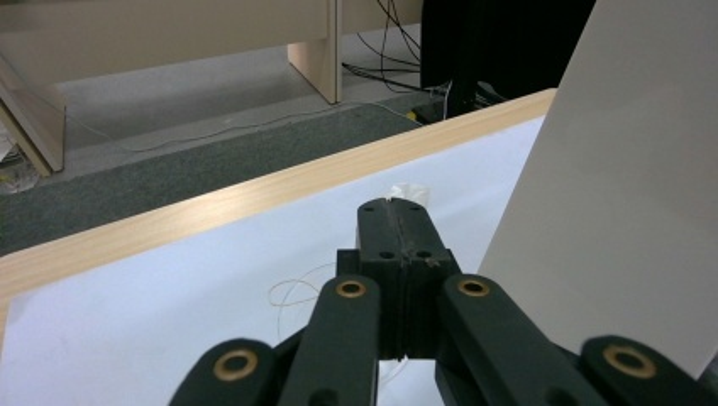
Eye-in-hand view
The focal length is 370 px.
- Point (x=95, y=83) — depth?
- About 73.4in.
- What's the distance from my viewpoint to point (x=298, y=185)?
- About 16.6in.
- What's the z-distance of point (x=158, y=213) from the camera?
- About 15.2in.
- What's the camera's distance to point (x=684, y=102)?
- About 4.2in.
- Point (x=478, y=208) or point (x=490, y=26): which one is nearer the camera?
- Point (x=478, y=208).
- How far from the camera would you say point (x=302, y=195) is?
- About 16.0in.
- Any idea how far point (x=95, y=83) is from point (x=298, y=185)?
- About 79.5in.
